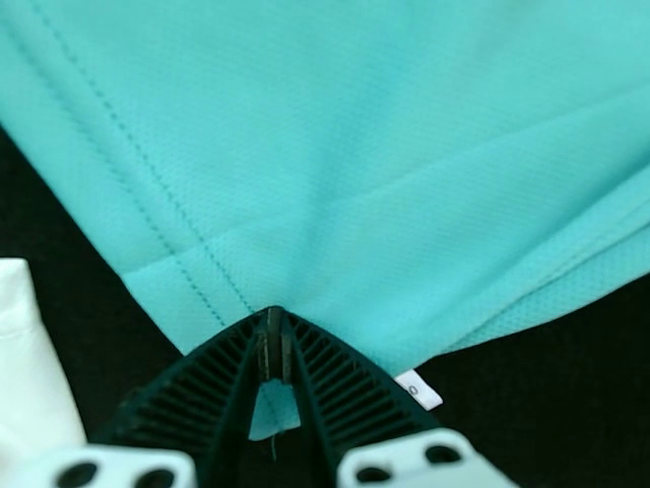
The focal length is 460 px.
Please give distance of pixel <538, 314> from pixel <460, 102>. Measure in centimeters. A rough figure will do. 6 cm
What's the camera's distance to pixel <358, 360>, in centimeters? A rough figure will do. 10 cm
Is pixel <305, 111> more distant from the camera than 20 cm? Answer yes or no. no
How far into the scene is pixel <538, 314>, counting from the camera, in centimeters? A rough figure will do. 13 cm
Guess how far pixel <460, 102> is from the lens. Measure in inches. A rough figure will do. 5 in
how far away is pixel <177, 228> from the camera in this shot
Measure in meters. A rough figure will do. 0.13 m
